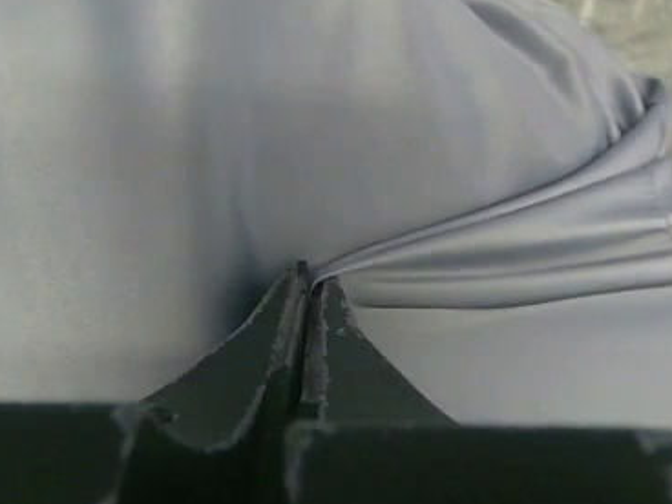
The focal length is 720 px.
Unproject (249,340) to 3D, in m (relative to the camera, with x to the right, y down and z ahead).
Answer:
(-0.012, 0.013, 0.104)

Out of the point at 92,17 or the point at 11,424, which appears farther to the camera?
the point at 92,17

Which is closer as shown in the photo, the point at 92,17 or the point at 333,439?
the point at 333,439

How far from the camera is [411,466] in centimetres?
3.3

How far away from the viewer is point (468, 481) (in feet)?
0.107

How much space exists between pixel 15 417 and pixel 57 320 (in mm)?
185

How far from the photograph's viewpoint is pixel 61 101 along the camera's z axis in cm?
20.4

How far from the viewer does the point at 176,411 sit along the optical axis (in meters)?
0.078

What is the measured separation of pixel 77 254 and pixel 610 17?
1.234 feet

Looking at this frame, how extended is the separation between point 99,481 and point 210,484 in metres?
0.015

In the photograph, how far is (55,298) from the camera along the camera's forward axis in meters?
0.208

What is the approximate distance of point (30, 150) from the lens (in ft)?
0.671

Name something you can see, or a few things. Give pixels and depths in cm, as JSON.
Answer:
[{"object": "grey pillowcase", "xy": [125, 86], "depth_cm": 20.6}]

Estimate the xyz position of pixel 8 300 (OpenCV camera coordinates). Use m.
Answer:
(-0.094, 0.014, 0.206)

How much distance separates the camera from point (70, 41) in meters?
0.204

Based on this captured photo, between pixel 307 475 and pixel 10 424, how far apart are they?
0.048 ft

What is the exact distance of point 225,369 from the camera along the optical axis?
0.303 ft
